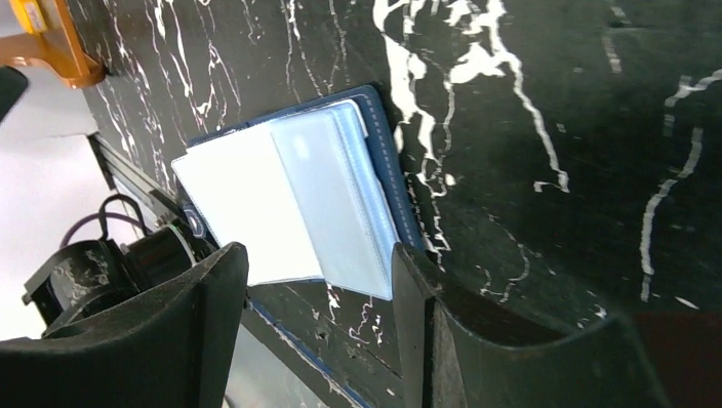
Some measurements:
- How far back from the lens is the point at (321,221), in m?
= 0.23
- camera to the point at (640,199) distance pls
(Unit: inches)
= 5
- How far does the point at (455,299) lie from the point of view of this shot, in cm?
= 9
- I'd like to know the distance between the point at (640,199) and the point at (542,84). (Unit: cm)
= 4
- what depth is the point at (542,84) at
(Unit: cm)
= 13
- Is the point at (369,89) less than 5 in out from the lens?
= No
